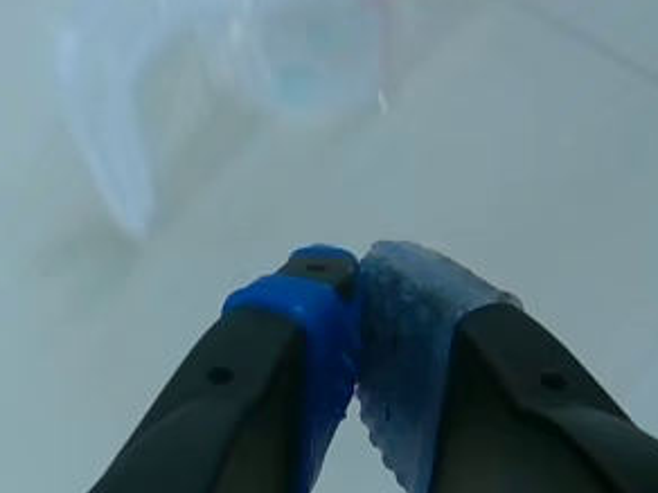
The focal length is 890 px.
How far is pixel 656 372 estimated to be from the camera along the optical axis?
264 millimetres

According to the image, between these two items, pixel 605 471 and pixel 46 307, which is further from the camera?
pixel 46 307

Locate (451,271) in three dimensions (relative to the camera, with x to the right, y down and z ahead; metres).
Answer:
(0.016, 0.003, 0.120)

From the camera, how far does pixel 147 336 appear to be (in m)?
0.284

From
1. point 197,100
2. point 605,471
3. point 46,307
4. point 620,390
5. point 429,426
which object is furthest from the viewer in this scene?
point 197,100

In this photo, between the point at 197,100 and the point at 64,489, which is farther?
the point at 197,100

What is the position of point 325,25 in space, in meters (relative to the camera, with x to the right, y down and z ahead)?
(-0.002, -0.080, 0.324)

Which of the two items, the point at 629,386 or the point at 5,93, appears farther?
the point at 5,93

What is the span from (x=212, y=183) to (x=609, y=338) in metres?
0.138

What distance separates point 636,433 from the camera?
0.084 m

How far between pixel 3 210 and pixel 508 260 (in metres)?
0.175

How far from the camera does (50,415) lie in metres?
0.277

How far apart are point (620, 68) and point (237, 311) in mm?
235

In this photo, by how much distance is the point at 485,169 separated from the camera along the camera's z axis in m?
0.296

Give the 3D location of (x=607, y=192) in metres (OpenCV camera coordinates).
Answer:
(0.088, -0.017, 0.288)

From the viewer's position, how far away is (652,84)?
0.990ft

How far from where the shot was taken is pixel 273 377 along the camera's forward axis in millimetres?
95

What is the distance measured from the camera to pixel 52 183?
31.2 centimetres

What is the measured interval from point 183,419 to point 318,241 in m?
0.208

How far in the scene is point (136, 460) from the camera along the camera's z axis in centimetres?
7.8

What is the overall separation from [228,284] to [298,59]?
88mm

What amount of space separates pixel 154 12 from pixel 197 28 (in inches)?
0.79

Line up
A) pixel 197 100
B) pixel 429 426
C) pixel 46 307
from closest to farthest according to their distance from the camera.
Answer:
1. pixel 429 426
2. pixel 46 307
3. pixel 197 100
